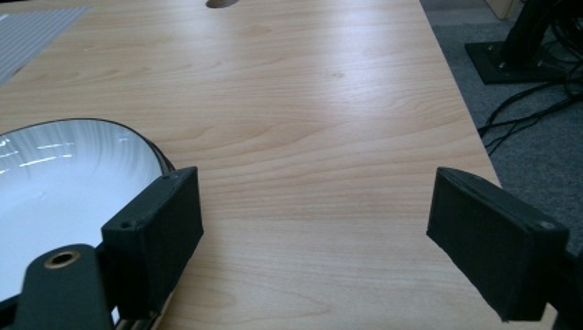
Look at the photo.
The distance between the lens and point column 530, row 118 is 104 cm.
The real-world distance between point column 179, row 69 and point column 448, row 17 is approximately 170 cm.
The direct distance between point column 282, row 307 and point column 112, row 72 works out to 31 cm.
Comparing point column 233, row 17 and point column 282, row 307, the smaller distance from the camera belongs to point column 282, row 307.
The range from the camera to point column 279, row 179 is 20 cm.
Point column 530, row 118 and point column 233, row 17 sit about 113 cm from each other.
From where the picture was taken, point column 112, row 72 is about 33 cm away.
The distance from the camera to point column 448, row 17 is 156 cm.
